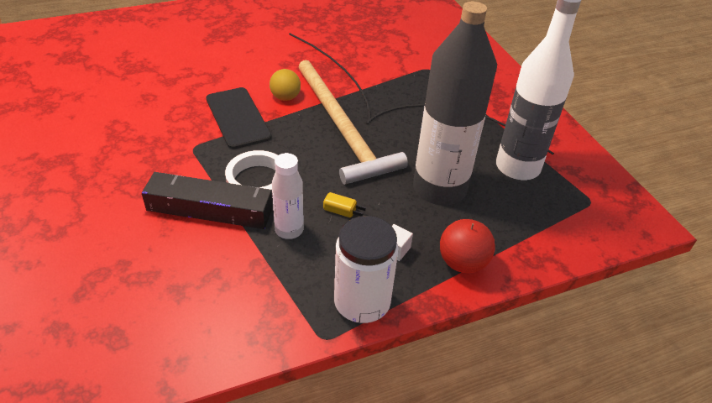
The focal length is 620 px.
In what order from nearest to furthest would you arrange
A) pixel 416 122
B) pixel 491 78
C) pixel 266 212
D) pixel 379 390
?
pixel 491 78
pixel 266 212
pixel 416 122
pixel 379 390

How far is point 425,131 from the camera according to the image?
0.906m

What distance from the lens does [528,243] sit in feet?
3.041

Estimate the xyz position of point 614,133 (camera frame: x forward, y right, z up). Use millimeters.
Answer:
(2407, 994, 260)

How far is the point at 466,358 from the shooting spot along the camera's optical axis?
5.521 feet

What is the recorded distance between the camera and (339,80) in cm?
120.3

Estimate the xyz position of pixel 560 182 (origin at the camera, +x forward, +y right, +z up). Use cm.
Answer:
(102.5, 33.5, 3.1)

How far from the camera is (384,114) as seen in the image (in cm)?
113.2

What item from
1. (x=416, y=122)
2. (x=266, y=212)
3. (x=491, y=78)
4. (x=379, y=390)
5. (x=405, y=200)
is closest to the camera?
(x=491, y=78)

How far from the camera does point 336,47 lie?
128.6 centimetres

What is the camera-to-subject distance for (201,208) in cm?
91.3

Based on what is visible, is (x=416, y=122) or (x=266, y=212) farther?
(x=416, y=122)

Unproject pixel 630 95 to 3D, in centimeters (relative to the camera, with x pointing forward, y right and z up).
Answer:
(259.6, 113.9, 44.1)

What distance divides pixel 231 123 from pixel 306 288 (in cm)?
37.3

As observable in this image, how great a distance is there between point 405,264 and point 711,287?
1433mm

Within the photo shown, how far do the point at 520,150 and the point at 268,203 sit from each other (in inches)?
15.84

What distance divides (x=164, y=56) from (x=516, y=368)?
3.845ft

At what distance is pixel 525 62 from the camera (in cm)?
91.8

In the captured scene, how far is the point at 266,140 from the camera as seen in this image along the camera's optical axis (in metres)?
1.062

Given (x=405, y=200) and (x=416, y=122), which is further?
(x=416, y=122)

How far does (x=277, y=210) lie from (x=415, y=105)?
39.9 cm

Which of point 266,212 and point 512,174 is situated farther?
point 512,174

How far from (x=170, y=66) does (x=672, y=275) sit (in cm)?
158.6
